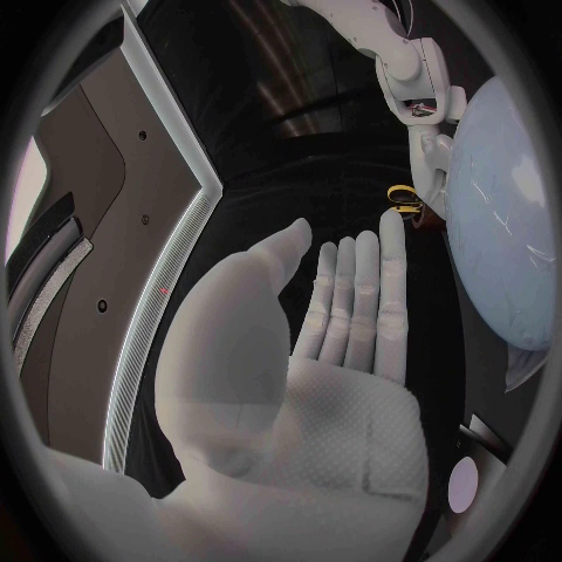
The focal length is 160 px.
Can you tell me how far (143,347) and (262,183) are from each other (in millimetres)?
1515

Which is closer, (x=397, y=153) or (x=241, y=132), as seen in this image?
(x=397, y=153)

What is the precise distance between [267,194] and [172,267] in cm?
94.4

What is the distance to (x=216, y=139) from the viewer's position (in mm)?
1152

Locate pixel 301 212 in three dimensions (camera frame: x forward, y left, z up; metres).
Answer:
(0.935, -0.116, 0.344)

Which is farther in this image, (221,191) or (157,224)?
(221,191)

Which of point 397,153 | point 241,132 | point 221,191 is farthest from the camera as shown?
point 221,191

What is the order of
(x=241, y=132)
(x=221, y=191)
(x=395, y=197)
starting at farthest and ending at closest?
(x=221, y=191) → (x=241, y=132) → (x=395, y=197)

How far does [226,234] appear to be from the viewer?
1176mm

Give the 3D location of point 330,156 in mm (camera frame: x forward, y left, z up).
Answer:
(1039, -368, 773)

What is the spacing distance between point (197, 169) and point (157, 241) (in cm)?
65.7

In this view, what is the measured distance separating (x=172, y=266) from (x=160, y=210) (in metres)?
0.395

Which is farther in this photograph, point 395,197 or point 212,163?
point 212,163

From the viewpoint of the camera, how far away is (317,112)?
0.826 metres

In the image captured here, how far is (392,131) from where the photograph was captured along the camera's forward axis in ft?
2.362

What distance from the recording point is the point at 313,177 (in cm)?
103.6

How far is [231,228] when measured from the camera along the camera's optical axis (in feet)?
3.878

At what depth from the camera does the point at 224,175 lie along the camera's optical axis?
57.37 inches

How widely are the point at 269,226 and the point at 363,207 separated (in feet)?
1.893

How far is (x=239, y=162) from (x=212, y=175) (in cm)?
32.5

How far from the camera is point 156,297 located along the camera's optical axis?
1.063m

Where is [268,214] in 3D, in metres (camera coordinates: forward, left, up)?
(1.060, 0.096, 0.375)

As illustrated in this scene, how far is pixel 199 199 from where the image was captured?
4.334 feet
